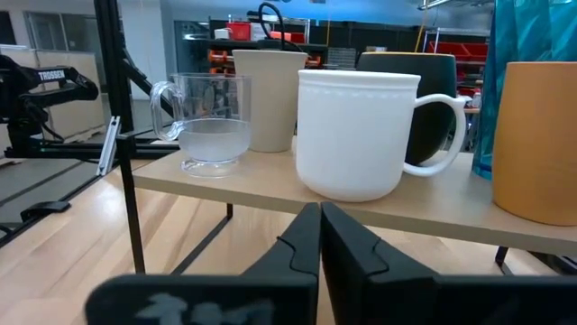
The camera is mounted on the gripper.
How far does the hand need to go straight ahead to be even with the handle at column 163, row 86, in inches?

around 5.0 inches

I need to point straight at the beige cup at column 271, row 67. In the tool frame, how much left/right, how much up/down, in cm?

left by 2.9 centimeters and up by 4.3 centimeters

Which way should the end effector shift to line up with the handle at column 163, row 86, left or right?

left

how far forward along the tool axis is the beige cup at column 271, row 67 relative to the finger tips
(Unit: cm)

around 20.8 centimeters

